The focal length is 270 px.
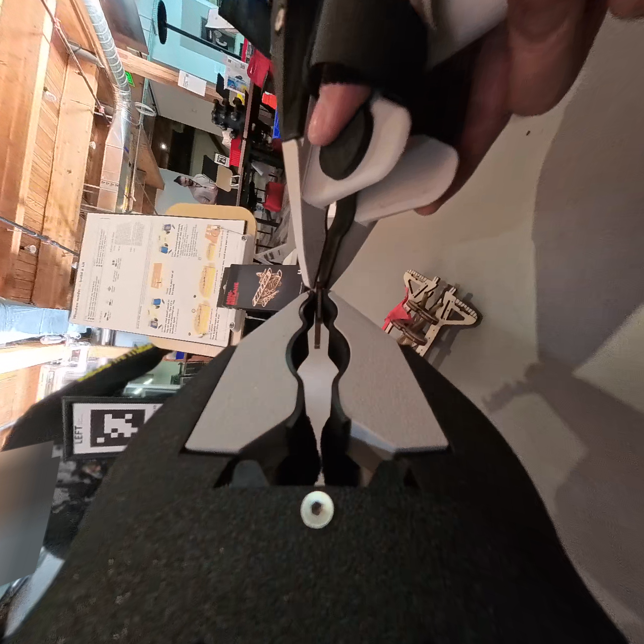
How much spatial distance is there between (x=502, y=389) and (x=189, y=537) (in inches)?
6.82

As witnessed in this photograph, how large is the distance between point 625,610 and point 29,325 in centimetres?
415.6

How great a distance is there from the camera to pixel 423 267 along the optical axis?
0.237 metres

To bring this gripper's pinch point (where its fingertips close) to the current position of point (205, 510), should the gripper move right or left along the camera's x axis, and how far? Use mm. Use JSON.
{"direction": "left", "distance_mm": 21}

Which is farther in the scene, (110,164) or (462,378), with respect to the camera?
(110,164)

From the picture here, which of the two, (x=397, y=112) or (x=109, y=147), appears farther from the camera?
(x=109, y=147)

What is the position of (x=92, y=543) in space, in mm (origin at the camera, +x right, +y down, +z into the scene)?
(-41, 40, 49)

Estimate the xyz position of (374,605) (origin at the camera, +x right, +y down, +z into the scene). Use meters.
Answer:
(0.008, 0.041, 0.039)

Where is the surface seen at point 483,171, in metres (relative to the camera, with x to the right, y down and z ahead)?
(0.114, -0.106, 0.191)

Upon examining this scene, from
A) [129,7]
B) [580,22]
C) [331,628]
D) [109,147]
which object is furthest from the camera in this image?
[109,147]

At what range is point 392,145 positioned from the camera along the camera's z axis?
0.294 feet

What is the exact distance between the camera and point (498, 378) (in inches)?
6.44

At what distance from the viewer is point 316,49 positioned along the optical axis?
0.297 feet

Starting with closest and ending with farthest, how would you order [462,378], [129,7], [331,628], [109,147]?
[331,628] → [462,378] → [129,7] → [109,147]

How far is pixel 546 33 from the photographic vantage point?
0.257ft

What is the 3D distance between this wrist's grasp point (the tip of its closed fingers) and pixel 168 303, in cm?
59.4

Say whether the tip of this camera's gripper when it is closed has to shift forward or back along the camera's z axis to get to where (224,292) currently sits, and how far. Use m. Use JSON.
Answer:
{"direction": "forward", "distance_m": 0.415}

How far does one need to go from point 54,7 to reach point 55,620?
619.3cm

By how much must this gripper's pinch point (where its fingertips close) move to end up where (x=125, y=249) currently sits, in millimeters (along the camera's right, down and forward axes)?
(-477, -163, 503)

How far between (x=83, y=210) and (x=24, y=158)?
1811mm

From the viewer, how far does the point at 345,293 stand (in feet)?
1.249

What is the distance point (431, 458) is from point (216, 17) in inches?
180.95

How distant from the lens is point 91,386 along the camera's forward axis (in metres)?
1.015

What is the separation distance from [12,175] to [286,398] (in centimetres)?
501.8

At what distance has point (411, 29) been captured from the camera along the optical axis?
0.266ft

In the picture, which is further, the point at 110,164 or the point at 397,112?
the point at 110,164

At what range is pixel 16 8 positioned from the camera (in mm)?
3154
